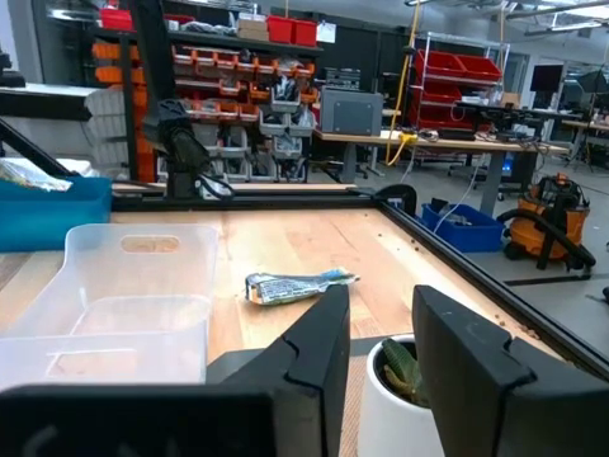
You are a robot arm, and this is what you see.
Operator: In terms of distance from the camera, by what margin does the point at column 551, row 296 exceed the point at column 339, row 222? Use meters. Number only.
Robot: 1.52
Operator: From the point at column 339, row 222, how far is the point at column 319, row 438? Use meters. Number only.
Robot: 0.67
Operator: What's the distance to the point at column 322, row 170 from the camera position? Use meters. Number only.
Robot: 3.45
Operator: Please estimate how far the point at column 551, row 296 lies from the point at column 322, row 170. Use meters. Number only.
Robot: 1.96
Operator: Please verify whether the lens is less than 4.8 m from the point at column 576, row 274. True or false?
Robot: true
